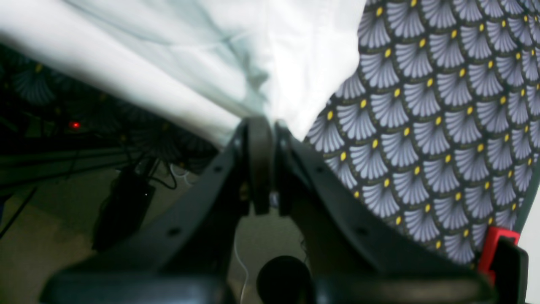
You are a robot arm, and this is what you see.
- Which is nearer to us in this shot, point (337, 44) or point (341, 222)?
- Point (341, 222)
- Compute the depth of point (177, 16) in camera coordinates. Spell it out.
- Thirteen centimetres
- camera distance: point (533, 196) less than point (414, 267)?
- No
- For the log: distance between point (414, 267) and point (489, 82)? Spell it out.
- Twenty-one centimetres
